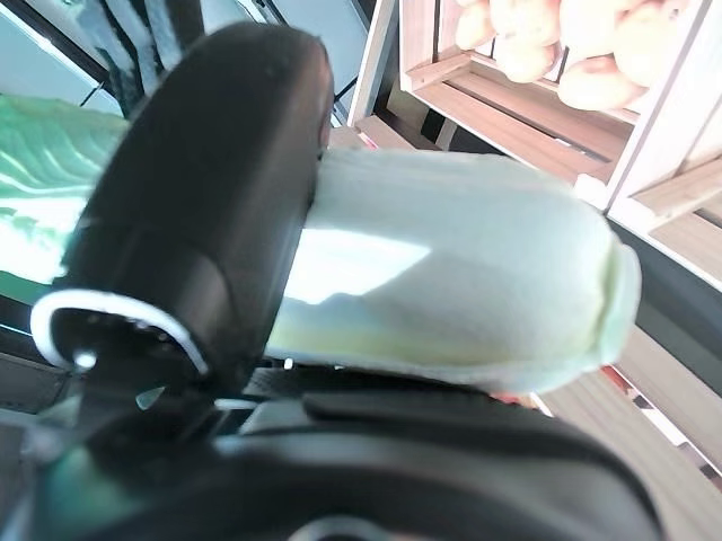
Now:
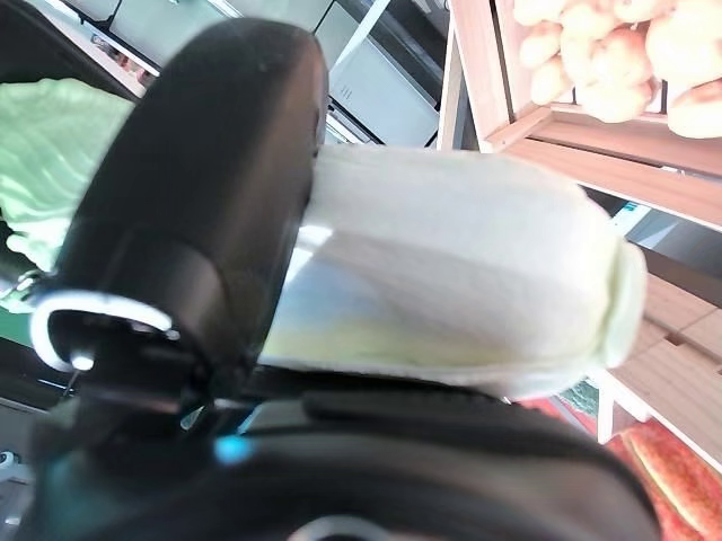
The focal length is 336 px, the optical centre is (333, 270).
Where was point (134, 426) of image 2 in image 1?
on the gripper
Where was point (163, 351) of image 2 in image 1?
on the gripper
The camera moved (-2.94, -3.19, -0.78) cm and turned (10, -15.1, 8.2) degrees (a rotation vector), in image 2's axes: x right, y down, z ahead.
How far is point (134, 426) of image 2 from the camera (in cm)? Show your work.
Same point in image 1: it moves with the camera, so can't triangulate
Depth ≈ 5.3 cm
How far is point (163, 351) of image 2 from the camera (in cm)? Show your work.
Same point in image 1: it moves with the camera, so can't triangulate
Depth ≈ 5.6 cm
